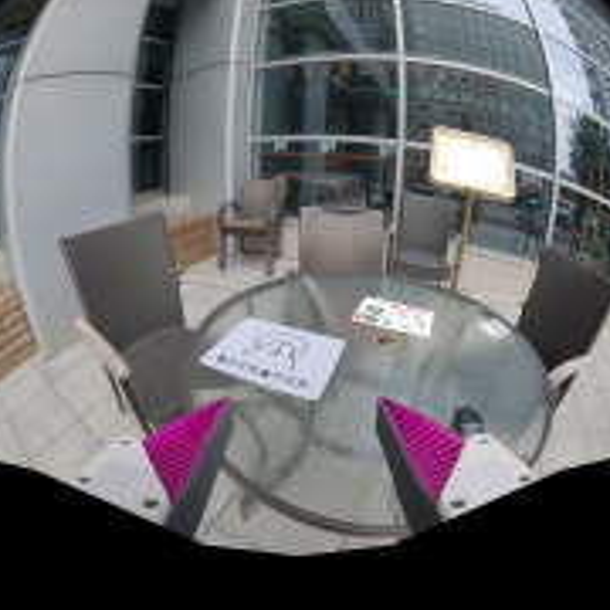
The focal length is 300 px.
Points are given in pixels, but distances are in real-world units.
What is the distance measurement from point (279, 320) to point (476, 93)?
3056 millimetres

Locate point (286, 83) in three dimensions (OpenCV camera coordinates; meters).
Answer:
(-0.215, -2.702, 2.872)

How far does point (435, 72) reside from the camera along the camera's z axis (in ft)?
6.763

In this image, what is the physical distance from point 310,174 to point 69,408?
353.3cm

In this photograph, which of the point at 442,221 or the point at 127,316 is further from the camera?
the point at 442,221

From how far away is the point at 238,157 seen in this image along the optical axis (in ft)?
10.388

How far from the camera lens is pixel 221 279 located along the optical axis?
2.940 m

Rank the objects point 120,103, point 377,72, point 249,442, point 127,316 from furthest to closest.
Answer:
point 377,72
point 120,103
point 127,316
point 249,442

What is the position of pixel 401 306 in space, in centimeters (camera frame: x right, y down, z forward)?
(28.7, 0.7, 85.2)

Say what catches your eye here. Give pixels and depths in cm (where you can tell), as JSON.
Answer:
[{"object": "round glass table", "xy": [343, 401]}, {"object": "smaller printed sheet", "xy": [394, 316], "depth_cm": 79.9}, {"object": "post", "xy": [472, 160], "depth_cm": 109.4}]

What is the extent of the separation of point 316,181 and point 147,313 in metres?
2.930

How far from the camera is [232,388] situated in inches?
21.20

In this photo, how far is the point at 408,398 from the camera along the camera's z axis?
1.710ft

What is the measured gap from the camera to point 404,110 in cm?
234.3

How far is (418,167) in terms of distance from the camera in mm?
2668

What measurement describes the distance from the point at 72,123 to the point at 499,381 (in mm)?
2615

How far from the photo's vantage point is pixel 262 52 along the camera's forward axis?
2674 millimetres

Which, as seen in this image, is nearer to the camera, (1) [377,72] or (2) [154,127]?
(1) [377,72]
